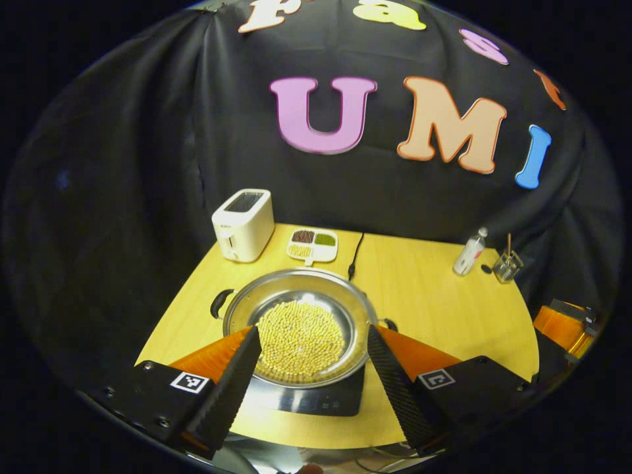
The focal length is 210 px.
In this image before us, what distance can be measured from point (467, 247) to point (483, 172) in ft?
0.89

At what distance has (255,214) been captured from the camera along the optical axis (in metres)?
0.56

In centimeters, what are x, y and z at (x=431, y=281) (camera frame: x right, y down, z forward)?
(35.5, 15.2, 56.3)

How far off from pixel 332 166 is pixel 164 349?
0.72 m

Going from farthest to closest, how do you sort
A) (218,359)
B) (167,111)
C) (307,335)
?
(167,111) > (307,335) > (218,359)

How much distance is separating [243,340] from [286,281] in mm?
316

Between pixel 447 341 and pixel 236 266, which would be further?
pixel 236 266

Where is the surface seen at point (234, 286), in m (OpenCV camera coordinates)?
(-0.227, 0.154, 0.538)

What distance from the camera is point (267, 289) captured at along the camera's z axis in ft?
1.35

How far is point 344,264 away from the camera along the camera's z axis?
0.62 meters

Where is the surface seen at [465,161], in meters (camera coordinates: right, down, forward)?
(0.434, -0.251, 0.461)

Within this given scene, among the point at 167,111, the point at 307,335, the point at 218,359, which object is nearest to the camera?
the point at 218,359

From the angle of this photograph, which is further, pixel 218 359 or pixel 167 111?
pixel 167 111

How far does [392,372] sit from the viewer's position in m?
0.08

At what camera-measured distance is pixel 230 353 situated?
3.59 inches

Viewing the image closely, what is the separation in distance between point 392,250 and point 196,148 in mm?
801

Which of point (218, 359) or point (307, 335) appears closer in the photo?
point (218, 359)

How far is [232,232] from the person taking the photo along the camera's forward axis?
55.4 centimetres

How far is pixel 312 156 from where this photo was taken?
56.8 centimetres

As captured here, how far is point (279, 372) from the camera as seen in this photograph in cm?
29.6

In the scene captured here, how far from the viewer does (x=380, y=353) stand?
10.5cm

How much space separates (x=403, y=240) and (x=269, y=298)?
531mm

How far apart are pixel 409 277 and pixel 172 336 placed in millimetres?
685
